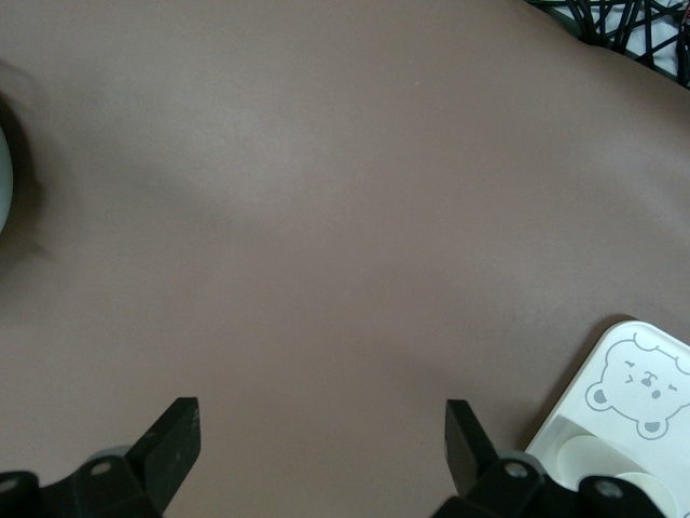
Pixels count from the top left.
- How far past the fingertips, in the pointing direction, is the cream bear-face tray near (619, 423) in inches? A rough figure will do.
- About 10 inches.
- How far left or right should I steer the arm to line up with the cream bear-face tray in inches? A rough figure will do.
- Right by 12 inches.
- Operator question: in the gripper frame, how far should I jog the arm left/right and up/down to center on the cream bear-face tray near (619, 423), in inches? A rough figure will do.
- Right by 12 inches, down by 5 inches.
